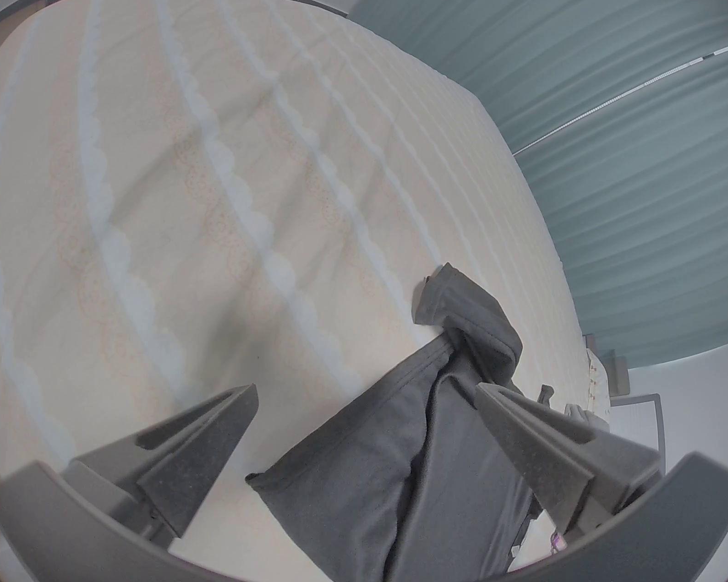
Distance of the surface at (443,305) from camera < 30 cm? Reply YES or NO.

YES

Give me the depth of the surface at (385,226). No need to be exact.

20 cm

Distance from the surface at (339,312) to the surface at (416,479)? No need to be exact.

14 cm

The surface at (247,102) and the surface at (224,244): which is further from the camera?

The surface at (247,102)

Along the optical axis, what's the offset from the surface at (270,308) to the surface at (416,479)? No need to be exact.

2 cm

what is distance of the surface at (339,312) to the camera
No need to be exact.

15 cm

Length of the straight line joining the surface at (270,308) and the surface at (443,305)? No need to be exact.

13 cm

